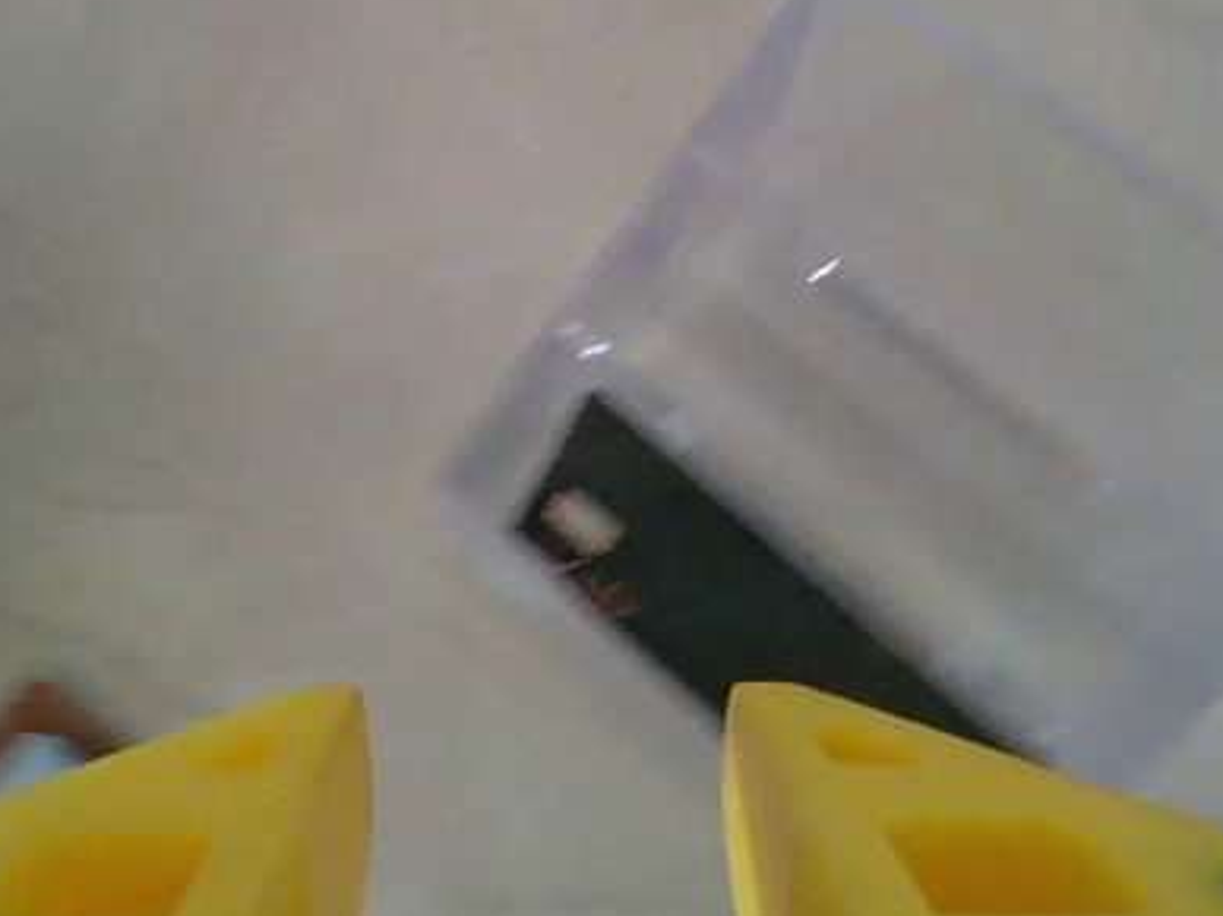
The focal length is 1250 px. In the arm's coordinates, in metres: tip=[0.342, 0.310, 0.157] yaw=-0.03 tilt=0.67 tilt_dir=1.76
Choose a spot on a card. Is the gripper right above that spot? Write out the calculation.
Card: pixel (747, 570)
Where the gripper would land: (663, 628)
Gap right in the image ~ 0.014 m
Gap up in the image ~ 0.009 m
Image right, in the arm's axes = (cos(yaw), sin(yaw)) = (cos(-0.03), sin(-0.03)) = (1.000, -0.030)
Image up, in the arm's axes = (-sin(yaw), cos(yaw)) = (0.030, 1.000)
Move = gap right * image right + gap up * image up = 0.014 * (1.000, -0.030) + 0.009 * (0.030, 1.000) = (0.014, 0.009) m
Target = tip + move = (0.342, 0.310) + (0.014, 0.009) = (0.356, 0.319) m
Distance to move = sqrt(0.014**2 + 0.009**2) = 0.017 m
Lined up (within 0.02 m)? 0.017 < 0.02, so yes
